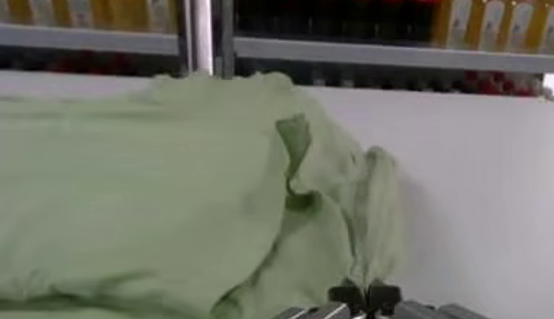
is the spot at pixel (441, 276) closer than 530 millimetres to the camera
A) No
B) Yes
B
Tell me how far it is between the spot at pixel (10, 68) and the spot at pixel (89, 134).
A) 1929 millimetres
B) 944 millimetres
B
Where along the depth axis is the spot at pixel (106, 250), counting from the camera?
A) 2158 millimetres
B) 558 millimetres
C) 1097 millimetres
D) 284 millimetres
D
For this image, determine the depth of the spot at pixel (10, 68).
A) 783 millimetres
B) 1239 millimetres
B
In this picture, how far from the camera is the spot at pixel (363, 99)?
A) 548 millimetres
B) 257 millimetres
A
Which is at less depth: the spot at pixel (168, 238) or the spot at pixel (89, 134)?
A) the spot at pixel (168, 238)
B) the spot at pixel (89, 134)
A
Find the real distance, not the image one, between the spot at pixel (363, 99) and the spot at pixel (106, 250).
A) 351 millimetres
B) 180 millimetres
A
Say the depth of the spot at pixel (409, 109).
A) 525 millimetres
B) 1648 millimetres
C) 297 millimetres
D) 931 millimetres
A
